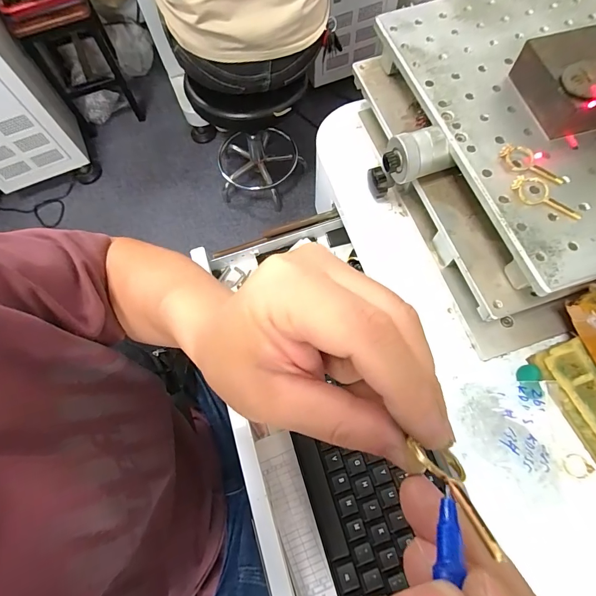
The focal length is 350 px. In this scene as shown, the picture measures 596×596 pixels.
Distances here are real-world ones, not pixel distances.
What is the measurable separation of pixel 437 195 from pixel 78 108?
4.896 feet

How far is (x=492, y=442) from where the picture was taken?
276 millimetres

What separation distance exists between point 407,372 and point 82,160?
4.756 ft

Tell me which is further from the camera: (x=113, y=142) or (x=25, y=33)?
(x=113, y=142)

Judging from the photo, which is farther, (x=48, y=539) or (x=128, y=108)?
(x=128, y=108)

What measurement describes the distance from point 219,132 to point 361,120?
3.434ft

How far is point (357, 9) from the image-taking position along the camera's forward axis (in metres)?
1.106

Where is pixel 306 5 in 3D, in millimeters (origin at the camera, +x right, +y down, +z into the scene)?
(18, -623, 737)

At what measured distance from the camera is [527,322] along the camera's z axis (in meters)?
0.305

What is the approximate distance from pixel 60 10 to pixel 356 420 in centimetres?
145.5

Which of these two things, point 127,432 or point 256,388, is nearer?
point 256,388

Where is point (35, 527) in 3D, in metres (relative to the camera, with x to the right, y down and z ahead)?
(-0.148, 0.130, 0.196)

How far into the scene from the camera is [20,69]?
3.511 feet

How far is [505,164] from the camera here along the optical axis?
26.5cm

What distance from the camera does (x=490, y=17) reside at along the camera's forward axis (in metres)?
0.323

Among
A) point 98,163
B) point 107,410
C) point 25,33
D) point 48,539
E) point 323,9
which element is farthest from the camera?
point 98,163

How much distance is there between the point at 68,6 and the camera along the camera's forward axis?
1019 millimetres

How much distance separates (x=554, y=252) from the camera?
239mm

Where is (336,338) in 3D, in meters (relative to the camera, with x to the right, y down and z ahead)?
(0.013, 0.014, 0.117)

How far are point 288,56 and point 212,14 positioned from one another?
0.185 meters

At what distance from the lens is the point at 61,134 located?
111.3 centimetres

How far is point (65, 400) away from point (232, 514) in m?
0.296

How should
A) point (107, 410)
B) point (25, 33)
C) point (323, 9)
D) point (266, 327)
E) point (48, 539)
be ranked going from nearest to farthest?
point (266, 327)
point (48, 539)
point (107, 410)
point (323, 9)
point (25, 33)
